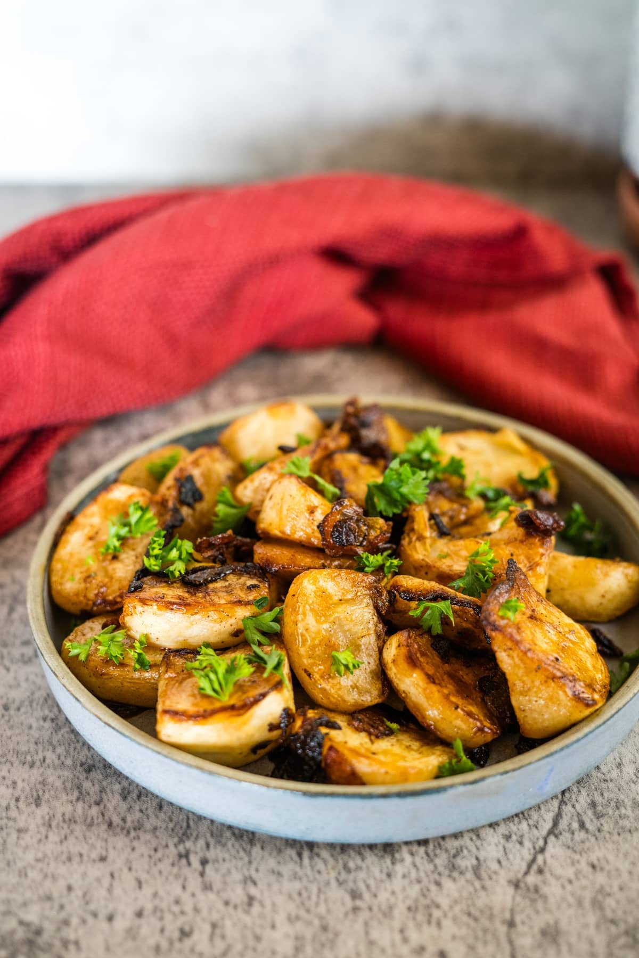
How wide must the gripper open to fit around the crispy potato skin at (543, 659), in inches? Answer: I'd say 1.1 in.
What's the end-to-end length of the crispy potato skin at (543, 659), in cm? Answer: I make the crispy potato skin at (543, 659) about 5.2 cm.
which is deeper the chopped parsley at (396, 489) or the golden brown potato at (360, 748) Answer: I'd go with the chopped parsley.
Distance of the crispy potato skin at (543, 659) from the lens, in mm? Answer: 412 mm or so.
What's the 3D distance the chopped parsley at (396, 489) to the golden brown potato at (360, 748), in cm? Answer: Around 10.5 cm.
